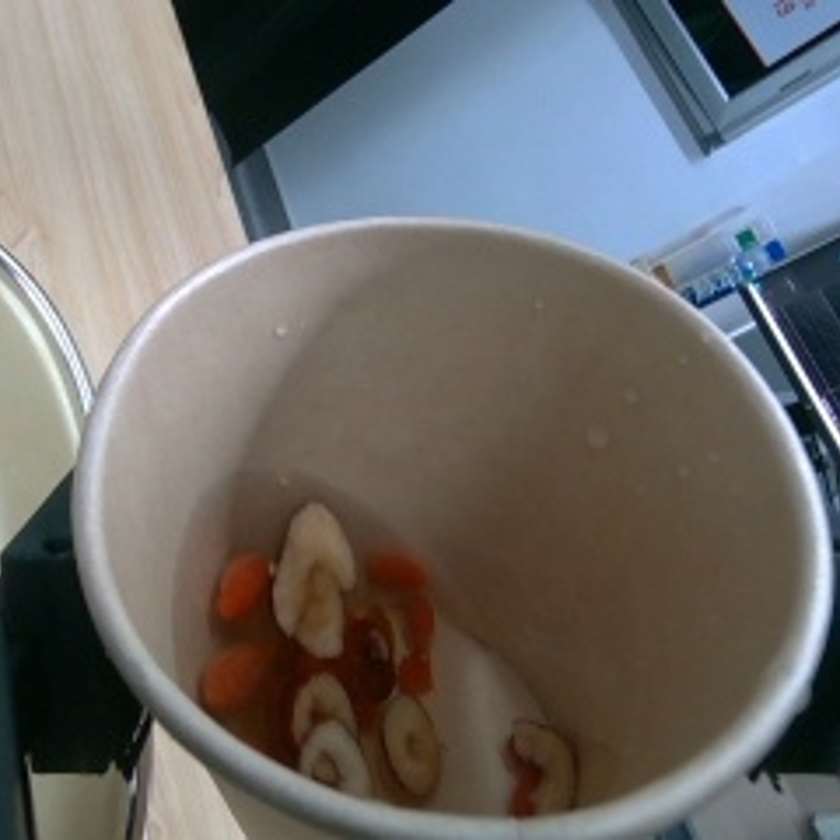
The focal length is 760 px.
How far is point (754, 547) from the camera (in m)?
0.076
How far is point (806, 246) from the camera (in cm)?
157.7
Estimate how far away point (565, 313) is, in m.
0.095
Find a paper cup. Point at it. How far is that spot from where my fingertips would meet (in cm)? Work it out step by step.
Where the fingertips would meet: pixel (405, 463), depth: about 11.2 cm
Paper cup: pixel (435, 376), depth: about 10.9 cm
Forward = object depth - fingertip depth = 10.9 - 11.2 = -0.3 cm
Right of the fingertips: about 0.4 cm
Down from the fingertips: about -1.3 cm
Distance = sqrt(forward^2 + right^2 + down^2) = sqrt((-0.3)^2 + 0.4^2 + (-1.3)^2) = 1.4 cm
